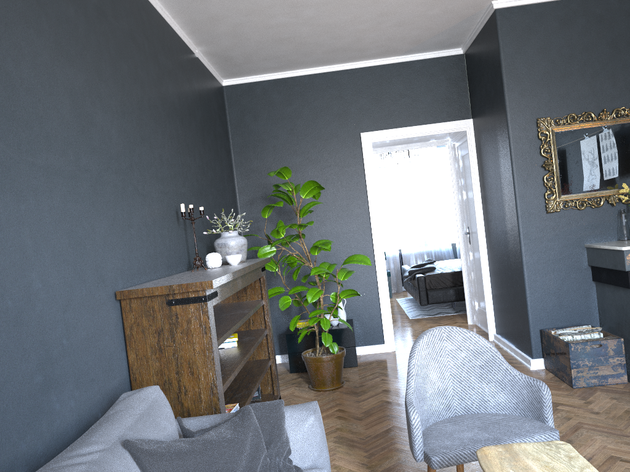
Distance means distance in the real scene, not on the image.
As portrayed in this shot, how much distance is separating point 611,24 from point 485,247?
2.24 meters

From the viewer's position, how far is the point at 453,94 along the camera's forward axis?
219 inches

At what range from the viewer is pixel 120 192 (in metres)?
2.73

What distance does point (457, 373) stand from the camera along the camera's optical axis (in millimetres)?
2557

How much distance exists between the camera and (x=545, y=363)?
4.42 metres

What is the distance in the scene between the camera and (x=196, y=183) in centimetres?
419

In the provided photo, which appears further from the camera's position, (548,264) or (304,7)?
(548,264)

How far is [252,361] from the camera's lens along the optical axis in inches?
170

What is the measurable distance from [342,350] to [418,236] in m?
5.75

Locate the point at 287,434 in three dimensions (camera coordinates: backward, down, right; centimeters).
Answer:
(-216, 75, -11)

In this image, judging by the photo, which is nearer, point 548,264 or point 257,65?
point 548,264

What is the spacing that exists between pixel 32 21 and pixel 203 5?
6.39 feet

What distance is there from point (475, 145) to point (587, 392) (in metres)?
2.68

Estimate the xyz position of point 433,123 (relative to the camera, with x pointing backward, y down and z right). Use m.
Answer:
(-5.58, -1.24, 1.21)

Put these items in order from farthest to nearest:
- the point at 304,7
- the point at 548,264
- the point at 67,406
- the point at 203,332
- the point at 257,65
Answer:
1. the point at 257,65
2. the point at 548,264
3. the point at 304,7
4. the point at 203,332
5. the point at 67,406

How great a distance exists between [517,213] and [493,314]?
1.49 meters

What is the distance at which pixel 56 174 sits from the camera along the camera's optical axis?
2.12 metres

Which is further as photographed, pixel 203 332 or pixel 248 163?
pixel 248 163

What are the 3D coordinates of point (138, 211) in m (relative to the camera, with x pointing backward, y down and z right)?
(-2.93, -0.18, -0.95)

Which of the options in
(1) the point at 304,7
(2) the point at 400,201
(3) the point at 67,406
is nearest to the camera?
(3) the point at 67,406

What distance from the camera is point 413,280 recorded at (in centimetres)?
777

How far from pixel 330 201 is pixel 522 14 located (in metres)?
2.42

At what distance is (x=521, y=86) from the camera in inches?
174
